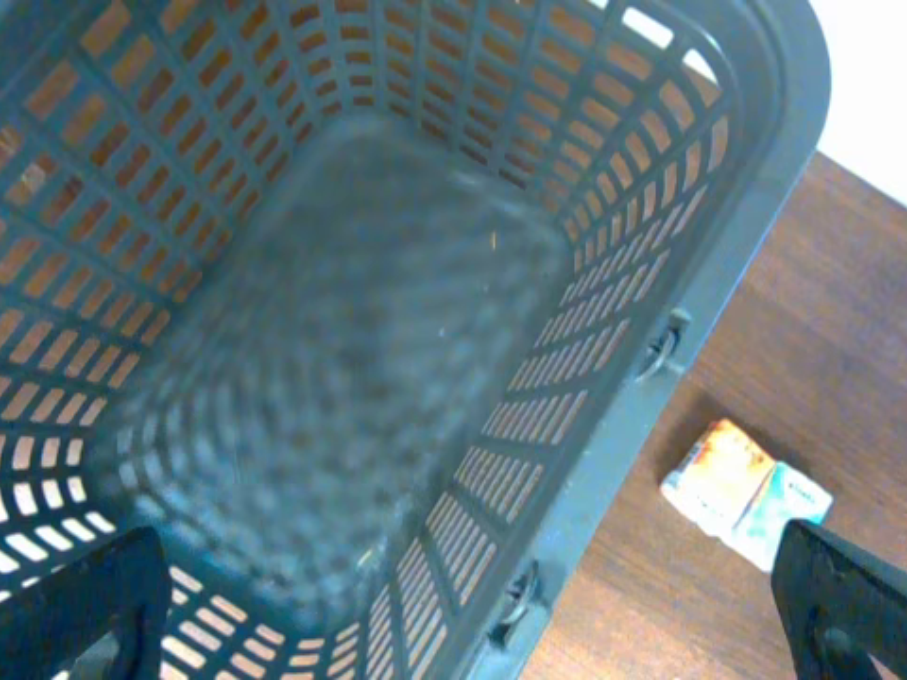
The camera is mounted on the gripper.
tool tip to the grey basket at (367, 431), distance please
1) 24.6 inches
2) 14.8 inches
3) 8.9 inches

2) 14.8 inches

